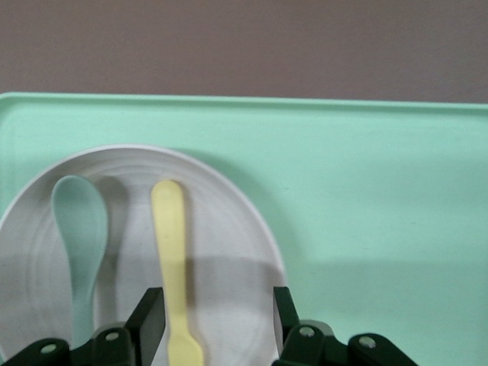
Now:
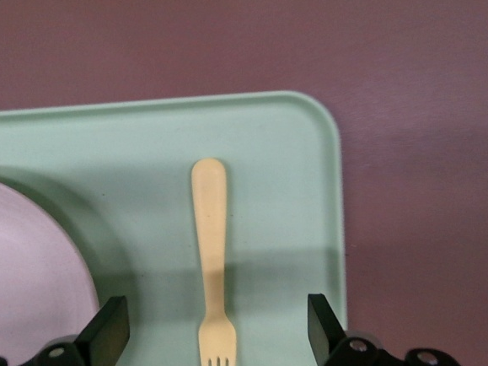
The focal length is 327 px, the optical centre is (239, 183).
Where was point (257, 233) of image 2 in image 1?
[437, 244]
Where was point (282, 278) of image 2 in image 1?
[456, 293]
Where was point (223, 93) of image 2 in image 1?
[422, 100]
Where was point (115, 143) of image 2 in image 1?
[306, 137]
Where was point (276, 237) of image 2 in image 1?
[456, 251]
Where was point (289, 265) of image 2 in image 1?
[465, 280]
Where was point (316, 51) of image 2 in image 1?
out of view
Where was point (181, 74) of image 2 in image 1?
[382, 76]
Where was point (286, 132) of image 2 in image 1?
[483, 147]
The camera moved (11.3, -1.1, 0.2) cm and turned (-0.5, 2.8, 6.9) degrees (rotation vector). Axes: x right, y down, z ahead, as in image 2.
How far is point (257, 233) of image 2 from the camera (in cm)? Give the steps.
In image 1: (437, 244)
Lens distortion: small
Without the rotation = (437, 244) rotated by (0.5, -2.8, -6.9) degrees = (421, 217)
Shift in x = 421 - 257 = 164 px
Pixels from centre = 421 - 239 = 182 px
Depth = (focal length × move right - pixels from centre × move ahead) / shift = (327 × 11.3 - 182 × 0.2) / 164 = (3695.1 - 36.4) / 164 = 3658.7 / 164 = 22.3 cm
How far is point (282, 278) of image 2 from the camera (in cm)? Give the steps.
In image 1: (456, 293)
Lens distortion: small
Without the rotation = (456, 293) rotated by (0.5, -2.8, -6.9) degrees = (444, 261)
Shift in x = 444 - 282 = 162 px
Pixels from centre = 444 - 239 = 205 px
Depth = (focal length × move right - pixels from centre × move ahead) / shift = (327 × 11.3 - 205 × 0.2) / 162 = (3695.1 - 41) / 162 = 3654.1 / 162 = 22.6 cm
